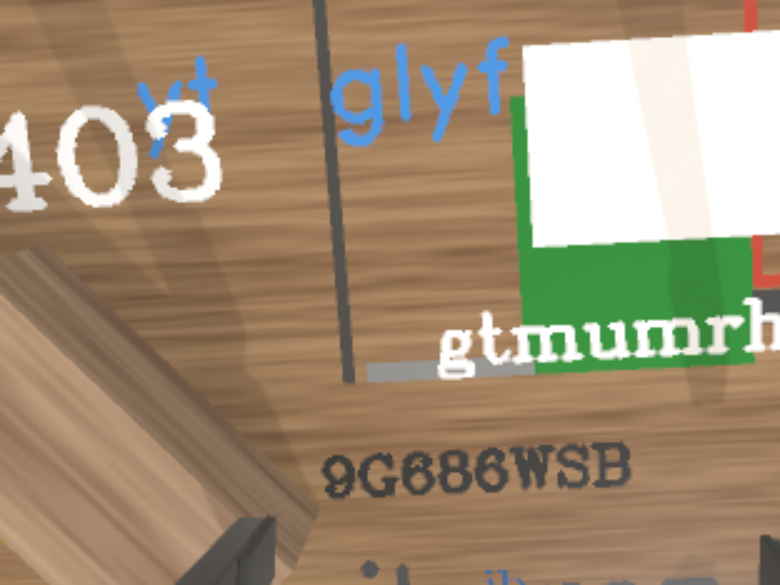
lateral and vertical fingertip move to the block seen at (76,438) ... Left by 0.073m, up by 0.020m
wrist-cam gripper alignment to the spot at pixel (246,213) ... Left by 0.050m, up by 0.057m
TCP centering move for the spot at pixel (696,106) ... Right by 0.033m, up by 0.076m
